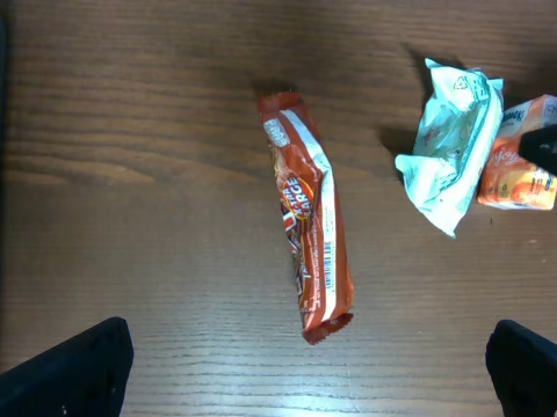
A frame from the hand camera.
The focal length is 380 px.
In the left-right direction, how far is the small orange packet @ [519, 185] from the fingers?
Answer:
Right 14.1 cm
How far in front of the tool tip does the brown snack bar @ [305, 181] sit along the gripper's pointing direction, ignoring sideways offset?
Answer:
~16.7 cm
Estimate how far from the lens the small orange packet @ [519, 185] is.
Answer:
~24.8 cm
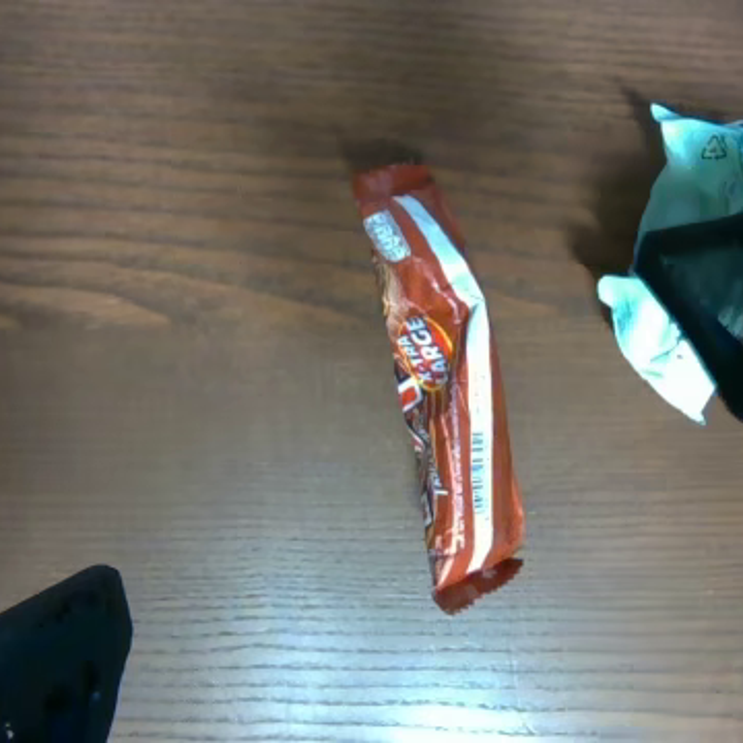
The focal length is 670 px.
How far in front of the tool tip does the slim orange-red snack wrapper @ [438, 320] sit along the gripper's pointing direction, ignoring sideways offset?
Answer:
~16.9 cm
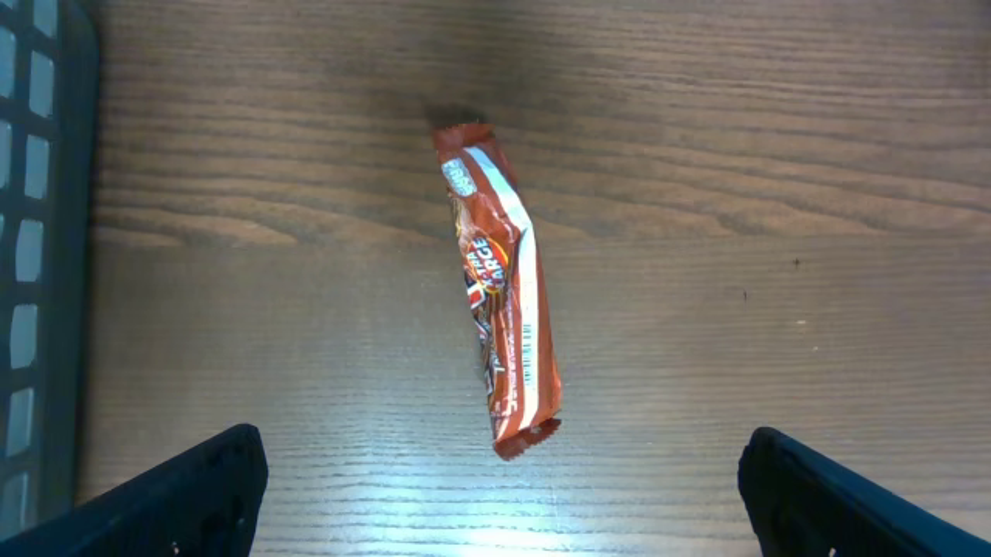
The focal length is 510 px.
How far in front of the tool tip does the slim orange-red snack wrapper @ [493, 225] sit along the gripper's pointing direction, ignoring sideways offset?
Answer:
~17.3 cm
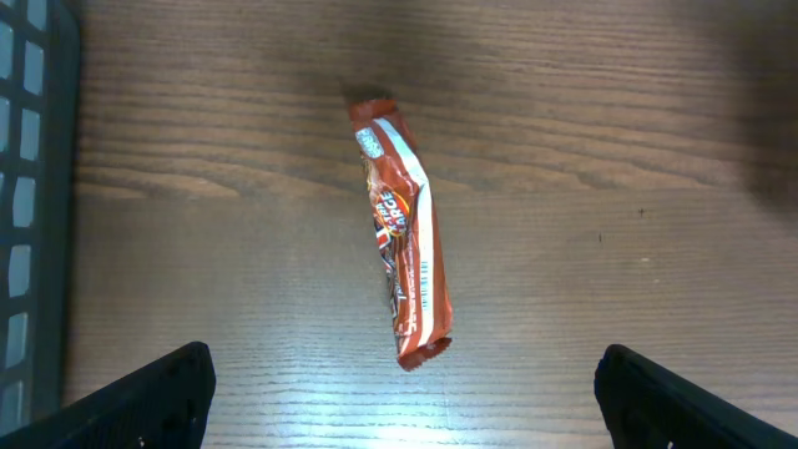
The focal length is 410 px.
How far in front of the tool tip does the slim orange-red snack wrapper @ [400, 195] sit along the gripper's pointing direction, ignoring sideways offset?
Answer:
~16.9 cm
